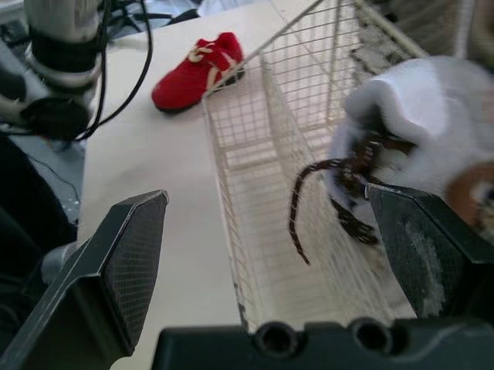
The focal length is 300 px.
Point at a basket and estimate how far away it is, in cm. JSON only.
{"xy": [279, 94], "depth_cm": 26.1}
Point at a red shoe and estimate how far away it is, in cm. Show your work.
Pixel: (211, 59)
Endpoints: (159, 109), (235, 36)
Size in pixels = √((235 - 159)² + (109 - 36)²) = 105 px
Real size ≈ 15.5 cm
Distance from the camera = focal length × real size / size in pixels = 300 × 15.5 / 105 = 44.3 cm
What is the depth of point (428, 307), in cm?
7.0
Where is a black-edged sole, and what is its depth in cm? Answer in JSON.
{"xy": [174, 112], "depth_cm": 45.4}
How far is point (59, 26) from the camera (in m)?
0.266
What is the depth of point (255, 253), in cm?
30.4
